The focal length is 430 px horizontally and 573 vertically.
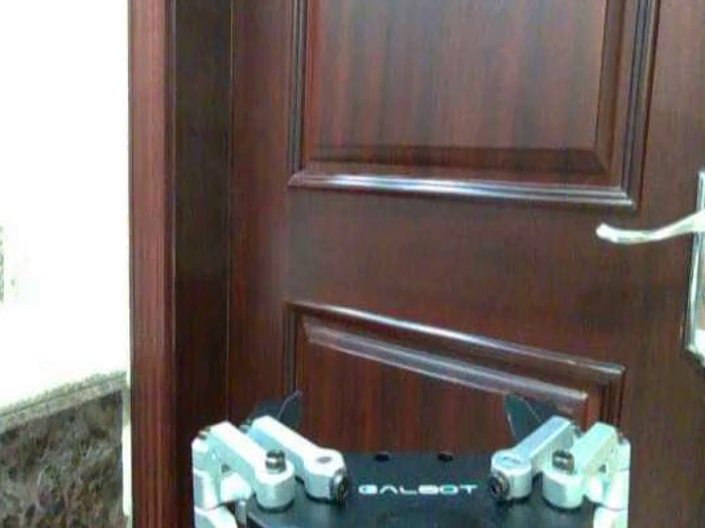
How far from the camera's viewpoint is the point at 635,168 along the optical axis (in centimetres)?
41.5

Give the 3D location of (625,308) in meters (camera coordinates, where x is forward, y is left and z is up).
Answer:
(0.426, -0.281, -0.034)

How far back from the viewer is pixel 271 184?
0.66m

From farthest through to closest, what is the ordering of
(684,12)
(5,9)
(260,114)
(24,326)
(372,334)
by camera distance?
(5,9) > (24,326) > (260,114) > (372,334) > (684,12)

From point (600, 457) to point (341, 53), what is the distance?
52.9cm

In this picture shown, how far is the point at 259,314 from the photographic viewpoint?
2.245ft

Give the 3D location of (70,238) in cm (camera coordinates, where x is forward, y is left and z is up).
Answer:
(74.8, 46.3, 3.2)

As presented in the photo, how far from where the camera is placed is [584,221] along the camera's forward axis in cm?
44.2

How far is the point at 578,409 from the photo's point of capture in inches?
17.94

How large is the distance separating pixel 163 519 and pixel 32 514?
158 millimetres

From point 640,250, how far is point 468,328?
0.632ft

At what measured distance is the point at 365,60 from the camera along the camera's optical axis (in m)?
0.57

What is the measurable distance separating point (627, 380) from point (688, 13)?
272 millimetres

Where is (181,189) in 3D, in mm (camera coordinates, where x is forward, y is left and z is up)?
(629, 239, 79)

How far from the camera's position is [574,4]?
0.43m

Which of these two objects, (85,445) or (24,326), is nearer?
(85,445)

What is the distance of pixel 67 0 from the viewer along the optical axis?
2.470 ft

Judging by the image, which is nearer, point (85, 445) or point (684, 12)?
point (684, 12)

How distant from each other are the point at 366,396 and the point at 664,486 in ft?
1.14

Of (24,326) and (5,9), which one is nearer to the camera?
(24,326)

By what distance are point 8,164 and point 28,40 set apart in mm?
175

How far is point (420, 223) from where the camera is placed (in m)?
0.54

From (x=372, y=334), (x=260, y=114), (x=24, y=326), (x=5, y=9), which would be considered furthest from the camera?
(x=5, y=9)
